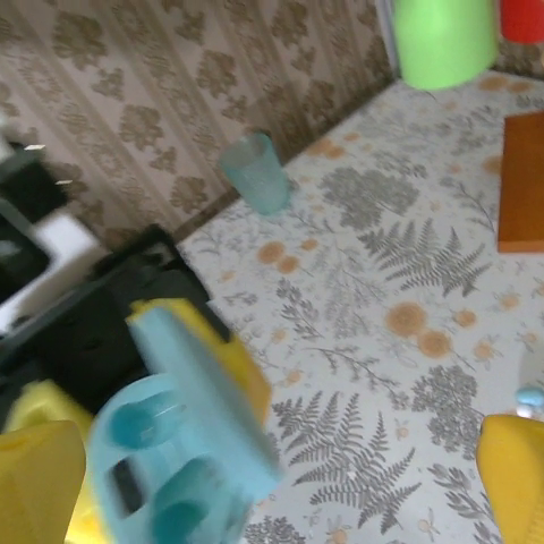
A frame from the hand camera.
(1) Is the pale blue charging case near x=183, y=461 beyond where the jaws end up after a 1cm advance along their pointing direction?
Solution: Yes.
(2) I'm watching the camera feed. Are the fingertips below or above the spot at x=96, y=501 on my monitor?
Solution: Above.
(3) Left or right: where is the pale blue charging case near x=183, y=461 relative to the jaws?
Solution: Left.
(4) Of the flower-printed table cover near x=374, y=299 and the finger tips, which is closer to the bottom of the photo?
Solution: The finger tips.
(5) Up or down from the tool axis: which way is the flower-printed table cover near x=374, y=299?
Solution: Down.
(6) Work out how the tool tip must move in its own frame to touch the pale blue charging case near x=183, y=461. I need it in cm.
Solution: Left by 2.7cm; down by 2.9cm; forward by 2.1cm.
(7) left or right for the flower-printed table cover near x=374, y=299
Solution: Right.
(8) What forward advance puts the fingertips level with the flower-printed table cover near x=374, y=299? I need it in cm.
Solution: Approximately 35.7cm.
